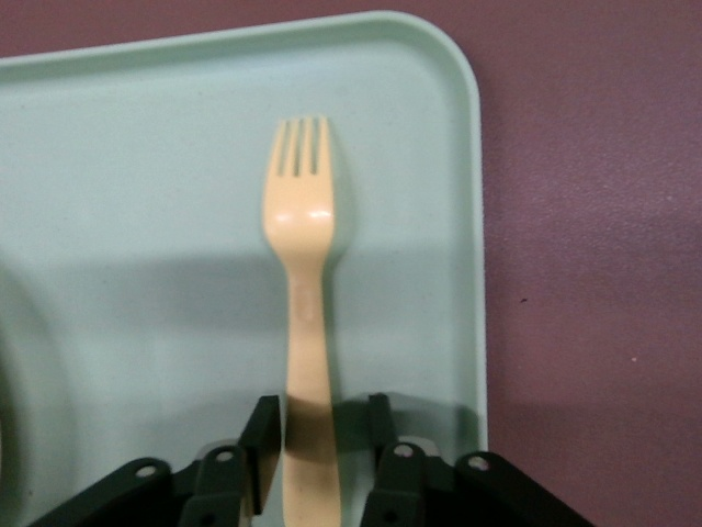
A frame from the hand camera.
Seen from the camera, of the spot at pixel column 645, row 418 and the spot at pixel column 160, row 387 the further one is the spot at pixel column 160, row 387.
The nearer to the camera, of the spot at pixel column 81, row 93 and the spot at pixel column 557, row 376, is the spot at pixel column 557, row 376.
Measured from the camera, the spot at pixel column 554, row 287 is 14.5 cm away.
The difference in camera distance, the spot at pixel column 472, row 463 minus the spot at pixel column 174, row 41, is -4.0 cm.
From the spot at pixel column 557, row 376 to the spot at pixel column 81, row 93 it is 21.2 cm.
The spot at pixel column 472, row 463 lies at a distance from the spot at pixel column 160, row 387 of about 12.3 cm.
